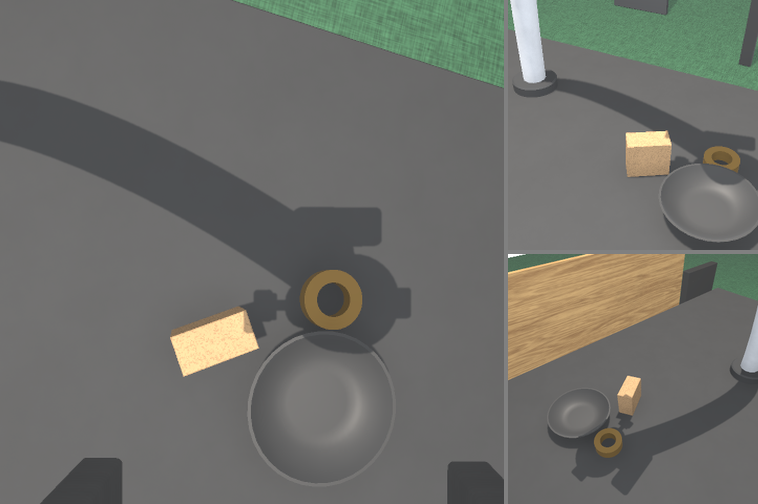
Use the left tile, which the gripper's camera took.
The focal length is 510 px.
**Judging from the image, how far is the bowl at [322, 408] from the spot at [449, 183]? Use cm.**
About 25.9 centimetres.

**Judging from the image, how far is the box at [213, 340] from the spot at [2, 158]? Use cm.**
About 24.6 centimetres.

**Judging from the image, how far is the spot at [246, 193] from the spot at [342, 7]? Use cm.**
About 92.0 centimetres.

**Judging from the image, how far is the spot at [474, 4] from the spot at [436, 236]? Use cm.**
About 102.8 centimetres.

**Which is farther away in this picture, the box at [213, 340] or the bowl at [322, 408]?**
The bowl.

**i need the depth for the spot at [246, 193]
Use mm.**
About 484 millimetres.

